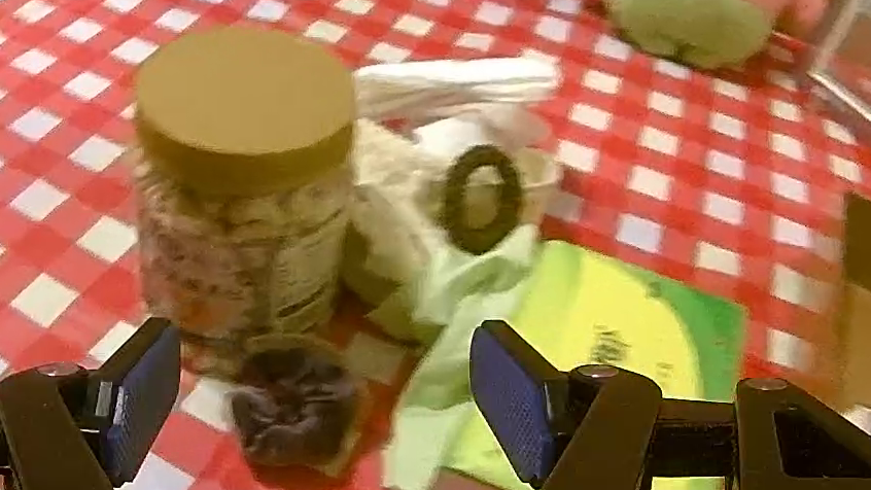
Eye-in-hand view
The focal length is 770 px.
What depth would a depth sensor at the camera report for the jar at x=244, y=119? (Unit: cm) Round it.

29 cm.

Could you tell me the width of the jar at x=244, y=119? (Unit: cm) Round it.

9 cm.

Check the length of the jar at x=244, y=119. (Unit: cm) Round it.

14 cm.

